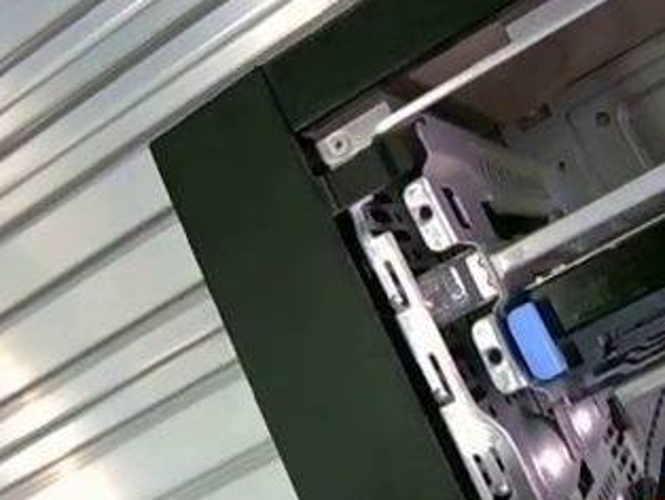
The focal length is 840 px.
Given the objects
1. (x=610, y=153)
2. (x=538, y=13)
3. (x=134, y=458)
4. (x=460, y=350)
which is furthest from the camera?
(x=134, y=458)

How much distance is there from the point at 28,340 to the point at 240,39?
0.19m

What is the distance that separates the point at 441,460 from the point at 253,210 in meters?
0.07

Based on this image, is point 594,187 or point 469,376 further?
point 594,187

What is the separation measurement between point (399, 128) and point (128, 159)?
26.6 cm

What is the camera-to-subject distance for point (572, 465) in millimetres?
218

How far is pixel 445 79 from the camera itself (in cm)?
18.6

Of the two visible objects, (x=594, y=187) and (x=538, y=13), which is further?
(x=594, y=187)

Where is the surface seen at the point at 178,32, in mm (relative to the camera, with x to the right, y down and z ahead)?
(-74, -106, 414)

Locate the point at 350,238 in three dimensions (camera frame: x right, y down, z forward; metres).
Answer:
(0.004, -0.003, 0.188)

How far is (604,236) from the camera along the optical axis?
18.2 cm

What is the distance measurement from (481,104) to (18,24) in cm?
29.2

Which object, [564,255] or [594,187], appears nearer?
[564,255]

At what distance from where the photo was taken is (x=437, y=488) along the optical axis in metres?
0.18

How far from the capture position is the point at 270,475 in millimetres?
394

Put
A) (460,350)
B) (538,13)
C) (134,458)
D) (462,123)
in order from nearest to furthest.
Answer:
(538,13) → (460,350) → (462,123) → (134,458)

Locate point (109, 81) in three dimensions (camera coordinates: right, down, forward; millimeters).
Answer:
(-110, -85, 433)

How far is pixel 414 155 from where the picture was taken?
0.19 m

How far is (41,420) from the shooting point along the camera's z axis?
45.0 centimetres

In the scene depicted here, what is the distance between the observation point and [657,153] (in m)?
0.31

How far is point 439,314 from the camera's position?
19.3cm

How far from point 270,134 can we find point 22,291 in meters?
0.30

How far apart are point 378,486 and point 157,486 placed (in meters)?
0.26
